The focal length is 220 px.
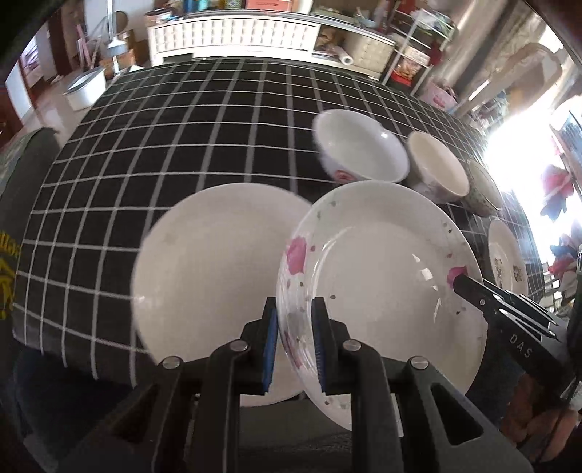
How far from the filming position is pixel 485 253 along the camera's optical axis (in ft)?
0.924

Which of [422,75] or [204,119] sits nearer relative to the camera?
[204,119]

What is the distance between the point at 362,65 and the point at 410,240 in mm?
1769

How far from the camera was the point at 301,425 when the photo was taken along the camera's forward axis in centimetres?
14.8

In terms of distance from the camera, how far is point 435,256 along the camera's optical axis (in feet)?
0.563

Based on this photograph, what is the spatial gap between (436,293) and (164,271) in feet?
0.763

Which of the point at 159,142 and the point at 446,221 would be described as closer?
the point at 446,221

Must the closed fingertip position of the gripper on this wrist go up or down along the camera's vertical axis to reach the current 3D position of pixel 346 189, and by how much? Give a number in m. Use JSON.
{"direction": "up", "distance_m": 0.071}

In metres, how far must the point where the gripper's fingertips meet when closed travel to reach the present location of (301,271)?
0.019

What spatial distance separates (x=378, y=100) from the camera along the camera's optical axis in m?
0.386

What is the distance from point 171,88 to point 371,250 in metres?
0.420

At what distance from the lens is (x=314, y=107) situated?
0.319m

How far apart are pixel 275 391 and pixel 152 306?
11.7cm

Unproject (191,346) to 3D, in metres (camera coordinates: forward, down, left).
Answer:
(0.147, 0.079, 0.080)

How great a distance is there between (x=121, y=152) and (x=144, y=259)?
0.191 m

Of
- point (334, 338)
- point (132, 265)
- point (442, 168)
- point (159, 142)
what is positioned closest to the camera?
point (334, 338)

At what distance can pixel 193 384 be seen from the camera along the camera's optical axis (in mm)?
61

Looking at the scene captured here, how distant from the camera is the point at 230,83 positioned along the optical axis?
0.311m

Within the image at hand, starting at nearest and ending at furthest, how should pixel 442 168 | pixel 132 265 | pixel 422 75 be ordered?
pixel 132 265 → pixel 442 168 → pixel 422 75

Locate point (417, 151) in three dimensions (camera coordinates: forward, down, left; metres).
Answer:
(0.267, -0.131, -0.175)

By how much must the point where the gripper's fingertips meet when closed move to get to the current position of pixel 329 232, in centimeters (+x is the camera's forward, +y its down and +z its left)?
(2.2, -4.2, -2.4)

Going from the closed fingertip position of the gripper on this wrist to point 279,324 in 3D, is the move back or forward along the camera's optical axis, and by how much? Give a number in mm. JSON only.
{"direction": "back", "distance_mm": 24}

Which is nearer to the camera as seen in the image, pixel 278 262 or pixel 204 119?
pixel 278 262

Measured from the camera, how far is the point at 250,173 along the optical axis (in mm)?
239

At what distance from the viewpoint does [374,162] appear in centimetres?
25.5

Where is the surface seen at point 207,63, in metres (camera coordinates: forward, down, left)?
(0.339, -0.389, 0.188)

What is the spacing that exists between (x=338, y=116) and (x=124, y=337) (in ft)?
1.074
